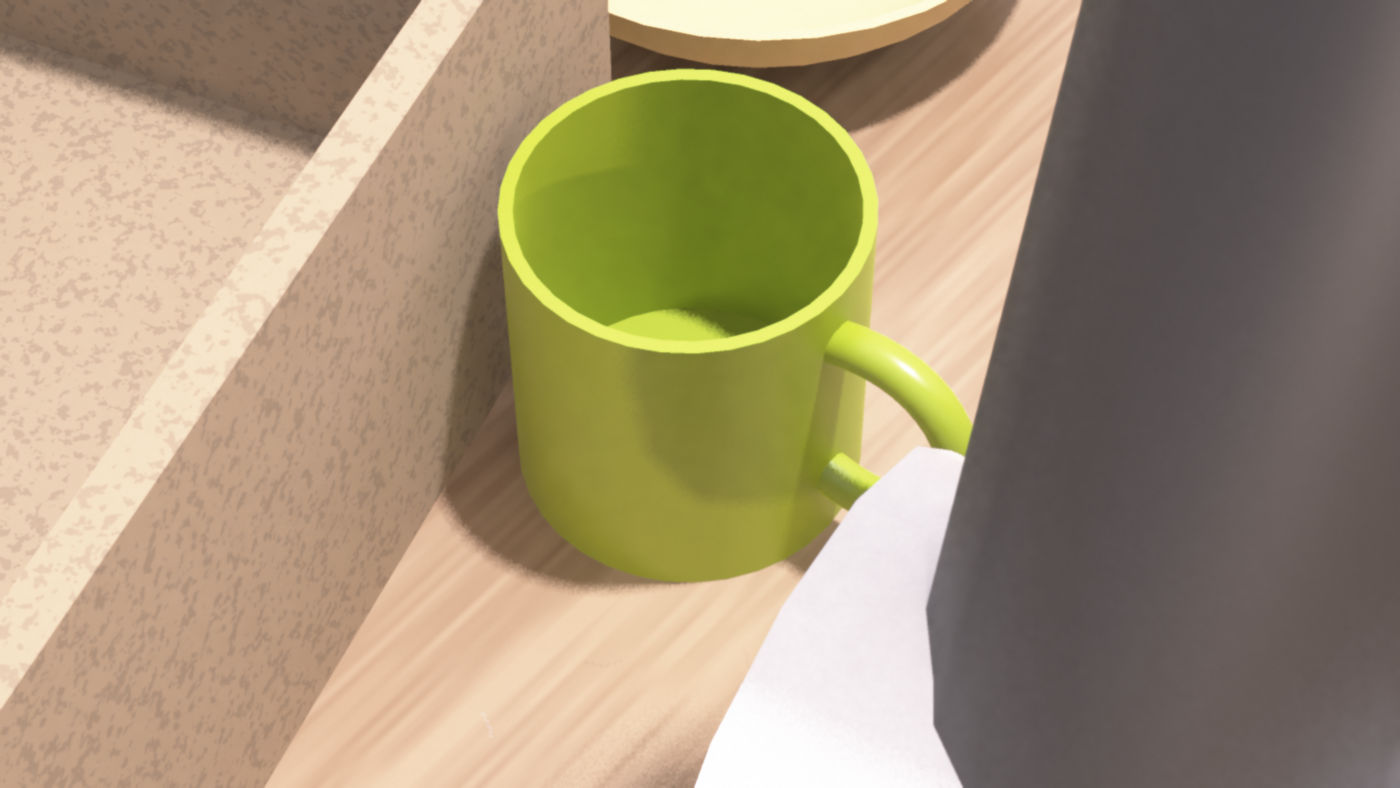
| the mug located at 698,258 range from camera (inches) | 25.7 |
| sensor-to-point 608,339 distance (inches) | 22.1 |
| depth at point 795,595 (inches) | 15.8 |
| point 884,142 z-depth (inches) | 27.7 |
